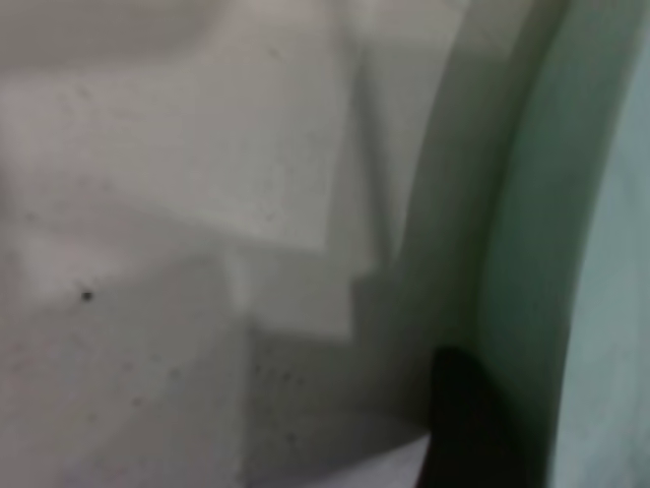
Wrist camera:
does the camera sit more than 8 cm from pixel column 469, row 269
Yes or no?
Yes.
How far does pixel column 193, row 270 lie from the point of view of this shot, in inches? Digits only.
3.5
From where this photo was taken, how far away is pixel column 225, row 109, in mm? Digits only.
85
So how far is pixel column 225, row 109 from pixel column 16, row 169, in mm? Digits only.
27
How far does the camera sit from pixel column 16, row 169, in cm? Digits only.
7.2
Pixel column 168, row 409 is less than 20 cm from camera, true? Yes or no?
Yes.
